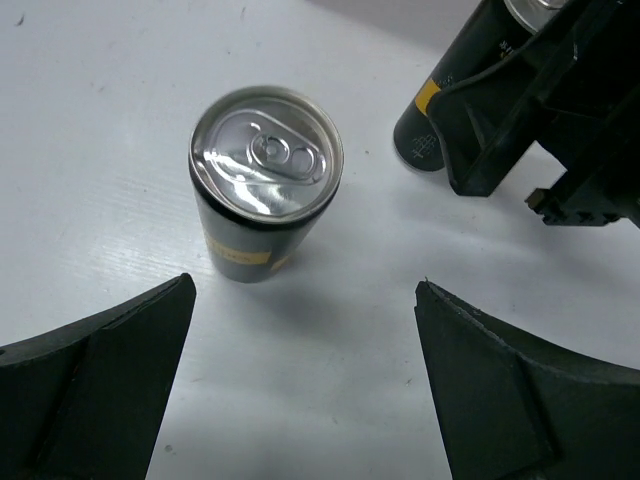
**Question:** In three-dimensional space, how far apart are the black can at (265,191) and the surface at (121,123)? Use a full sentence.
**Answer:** The real-world distance between the black can at (265,191) and the surface at (121,123) is approximately 205 mm.

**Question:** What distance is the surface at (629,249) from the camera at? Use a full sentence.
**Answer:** The camera sees the surface at (629,249) at a depth of 354 mm.

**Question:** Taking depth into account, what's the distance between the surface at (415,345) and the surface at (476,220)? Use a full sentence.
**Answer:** The distance from the surface at (415,345) to the surface at (476,220) is 119 mm.

